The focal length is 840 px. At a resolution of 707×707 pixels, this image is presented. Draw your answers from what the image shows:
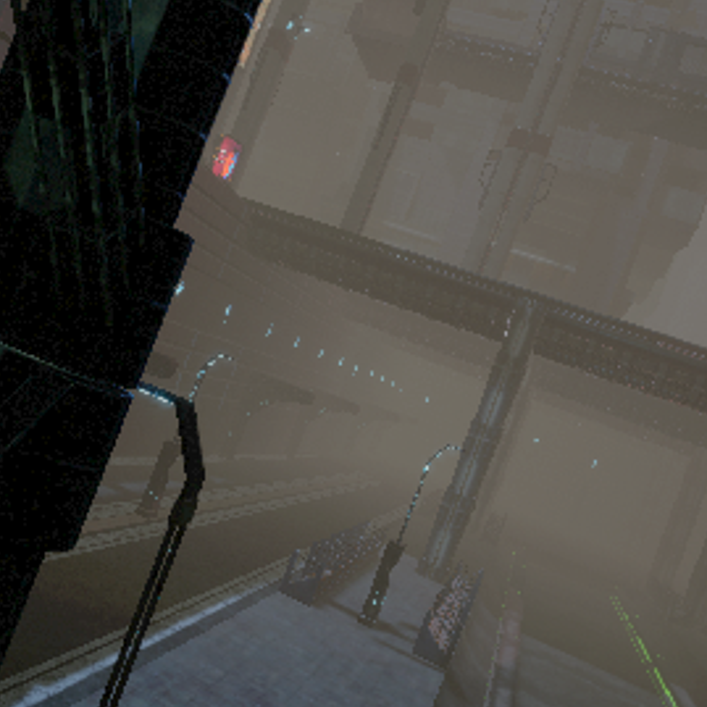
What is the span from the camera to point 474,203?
60.6 meters

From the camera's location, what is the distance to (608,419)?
6740cm

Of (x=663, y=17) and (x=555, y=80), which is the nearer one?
(x=555, y=80)

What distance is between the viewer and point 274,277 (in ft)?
140

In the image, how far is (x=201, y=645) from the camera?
17829 mm

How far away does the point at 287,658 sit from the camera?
63.1 feet

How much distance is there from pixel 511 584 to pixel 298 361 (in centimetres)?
1824

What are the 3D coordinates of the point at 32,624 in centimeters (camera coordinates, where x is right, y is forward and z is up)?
(-601, 1538, -502)

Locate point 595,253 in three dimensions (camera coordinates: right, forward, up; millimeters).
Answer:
(16096, 58658, 6933)

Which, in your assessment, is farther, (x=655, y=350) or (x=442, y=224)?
(x=442, y=224)

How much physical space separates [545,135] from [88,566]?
35.0 meters

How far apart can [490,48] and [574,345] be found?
22700mm

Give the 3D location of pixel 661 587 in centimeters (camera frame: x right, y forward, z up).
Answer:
(1917, 5629, -1465)

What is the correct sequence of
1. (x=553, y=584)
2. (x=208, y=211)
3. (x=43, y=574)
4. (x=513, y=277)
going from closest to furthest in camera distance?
(x=43, y=574)
(x=208, y=211)
(x=553, y=584)
(x=513, y=277)

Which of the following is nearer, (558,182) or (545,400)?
(558,182)

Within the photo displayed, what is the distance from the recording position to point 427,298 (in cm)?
3531

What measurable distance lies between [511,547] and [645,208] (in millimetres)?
25162

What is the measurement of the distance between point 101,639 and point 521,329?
1001 inches

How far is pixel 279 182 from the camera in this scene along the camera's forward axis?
76.6 metres

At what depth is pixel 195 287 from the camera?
3497 centimetres

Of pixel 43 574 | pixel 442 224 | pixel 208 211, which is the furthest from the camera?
pixel 442 224

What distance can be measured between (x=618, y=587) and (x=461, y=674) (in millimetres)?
37567

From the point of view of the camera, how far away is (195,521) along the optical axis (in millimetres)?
28264
